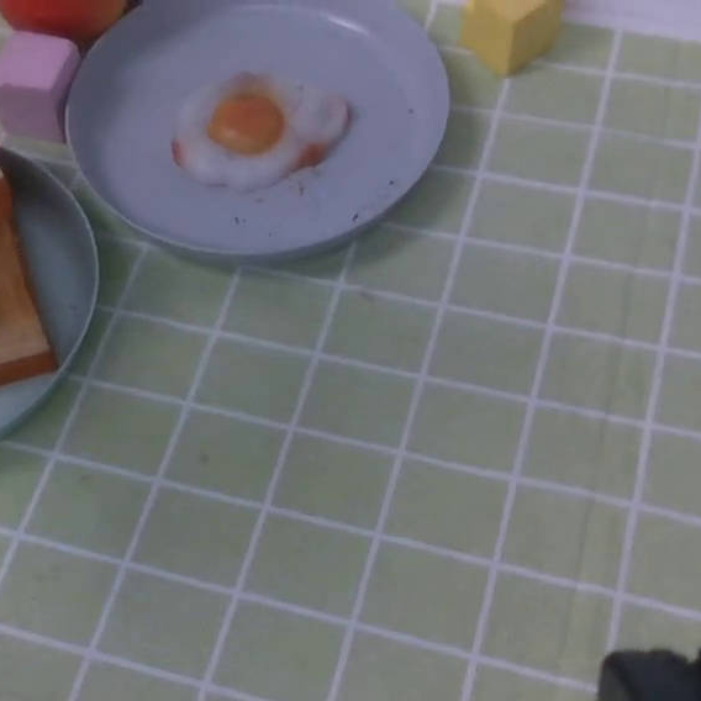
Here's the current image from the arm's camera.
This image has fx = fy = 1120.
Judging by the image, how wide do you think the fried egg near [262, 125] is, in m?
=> approx. 0.079m
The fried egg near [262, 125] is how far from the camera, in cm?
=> approx. 55.3cm
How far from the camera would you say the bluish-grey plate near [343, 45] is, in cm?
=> approx. 58.8cm
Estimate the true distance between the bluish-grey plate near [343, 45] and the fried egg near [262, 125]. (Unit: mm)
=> approx. 77mm
